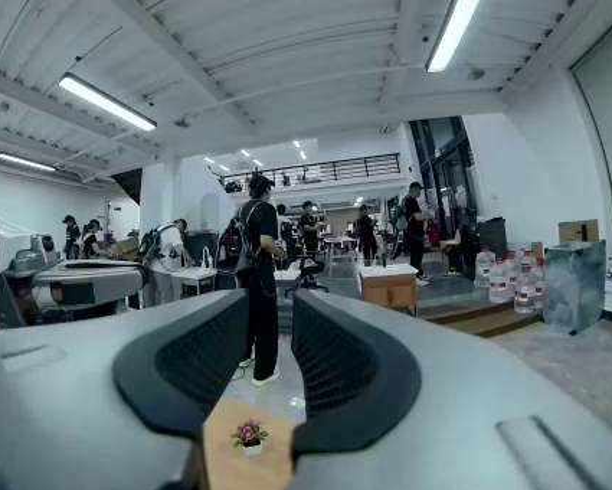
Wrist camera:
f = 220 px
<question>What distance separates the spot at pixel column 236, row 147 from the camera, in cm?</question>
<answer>It's 308.6 centimetres away.</answer>
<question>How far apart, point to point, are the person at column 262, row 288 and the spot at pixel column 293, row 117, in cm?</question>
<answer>I'd say 240.0 centimetres.</answer>
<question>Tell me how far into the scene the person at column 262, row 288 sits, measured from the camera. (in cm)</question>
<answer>163.8 centimetres, roughly.</answer>
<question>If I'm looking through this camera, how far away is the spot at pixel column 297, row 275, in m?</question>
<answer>Looks like 2.710 metres.</answer>
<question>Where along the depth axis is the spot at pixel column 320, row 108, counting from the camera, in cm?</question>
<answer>About 261.2 centimetres from the camera.</answer>
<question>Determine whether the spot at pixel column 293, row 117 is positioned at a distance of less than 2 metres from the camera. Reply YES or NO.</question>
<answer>NO</answer>
